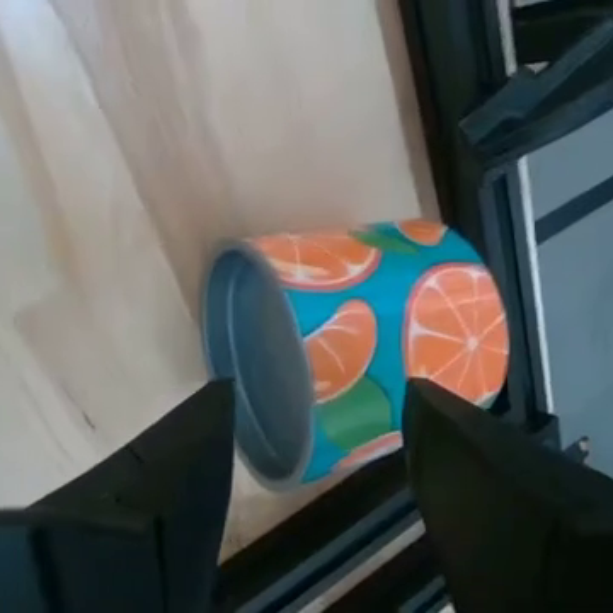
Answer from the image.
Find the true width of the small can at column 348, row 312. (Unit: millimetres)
49
